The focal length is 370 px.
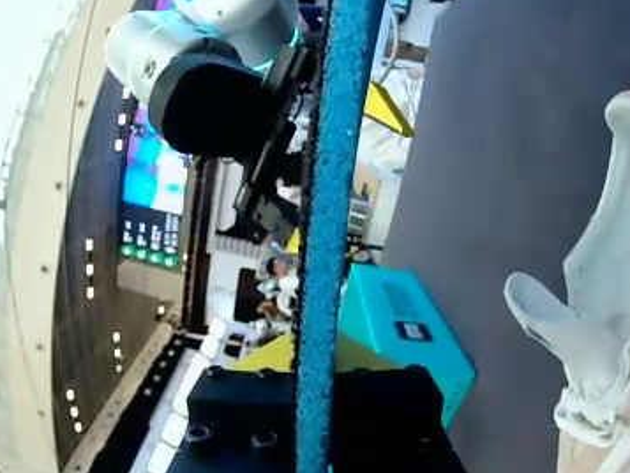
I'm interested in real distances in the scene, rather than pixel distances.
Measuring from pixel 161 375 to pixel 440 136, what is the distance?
7333 mm

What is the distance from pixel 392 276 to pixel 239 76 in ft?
1.93

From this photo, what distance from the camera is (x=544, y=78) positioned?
0.39 meters

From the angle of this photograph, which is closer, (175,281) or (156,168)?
(156,168)

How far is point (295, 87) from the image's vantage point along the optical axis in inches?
9.66

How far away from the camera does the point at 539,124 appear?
0.40 metres

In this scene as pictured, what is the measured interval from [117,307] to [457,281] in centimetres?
715.6

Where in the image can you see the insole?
(336, 108)

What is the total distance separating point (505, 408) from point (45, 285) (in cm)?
567.4

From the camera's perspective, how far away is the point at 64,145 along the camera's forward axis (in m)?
4.30

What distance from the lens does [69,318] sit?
4.92 metres

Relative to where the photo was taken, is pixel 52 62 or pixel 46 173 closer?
pixel 52 62

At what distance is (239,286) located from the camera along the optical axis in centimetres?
677.9

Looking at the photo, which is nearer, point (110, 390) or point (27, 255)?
point (27, 255)

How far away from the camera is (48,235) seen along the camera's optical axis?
431.5 cm

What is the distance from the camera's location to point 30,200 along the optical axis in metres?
3.90

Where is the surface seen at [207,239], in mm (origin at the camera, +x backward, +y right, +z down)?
(-6452, -1906, 73)

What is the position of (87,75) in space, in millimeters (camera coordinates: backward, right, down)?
(-4332, -3352, -2244)
